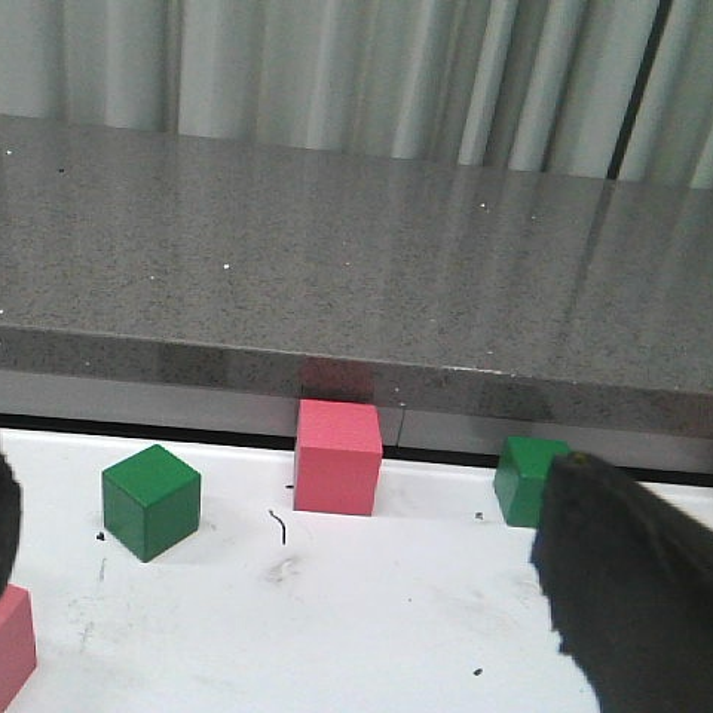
Which way, leftward or rightward in the camera's view, must the green cube at (150, 489) be slid to knock into the pink cube at (339, 453)?
a: leftward
b: rightward

b

Slicing the image top to bottom at a point between the pink cube at (339, 453) and the green cube at (150, 489), would the green cube at (150, 489) be in the right or left half?
a: right
b: left

b

